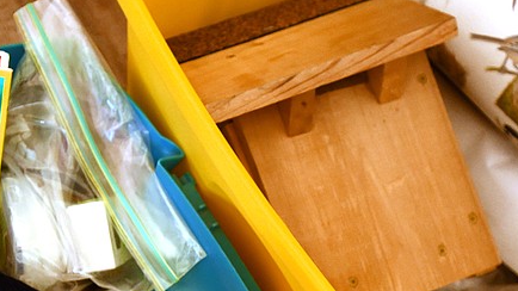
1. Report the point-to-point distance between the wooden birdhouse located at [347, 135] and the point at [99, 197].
20.6cm
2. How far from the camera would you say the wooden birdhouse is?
97.5cm
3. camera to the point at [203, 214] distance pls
86.9cm
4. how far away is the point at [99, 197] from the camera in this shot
91.5cm
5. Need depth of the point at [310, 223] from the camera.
95.1cm
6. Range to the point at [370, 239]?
96.2cm
